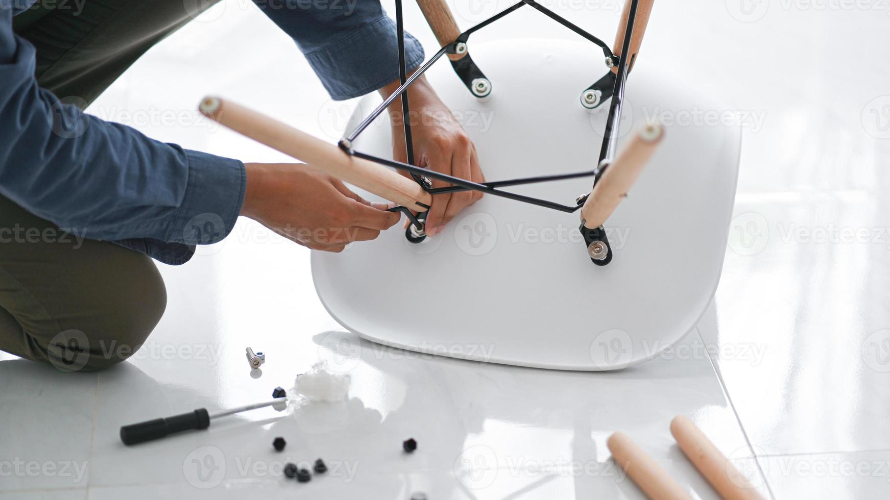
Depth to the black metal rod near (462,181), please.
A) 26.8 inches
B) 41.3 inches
B
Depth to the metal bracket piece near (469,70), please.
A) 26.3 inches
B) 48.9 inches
B
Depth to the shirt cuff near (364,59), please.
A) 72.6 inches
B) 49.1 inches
B
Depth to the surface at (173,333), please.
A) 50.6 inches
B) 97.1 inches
A
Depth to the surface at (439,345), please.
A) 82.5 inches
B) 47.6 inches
B
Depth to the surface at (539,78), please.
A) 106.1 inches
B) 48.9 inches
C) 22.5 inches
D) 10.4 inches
B
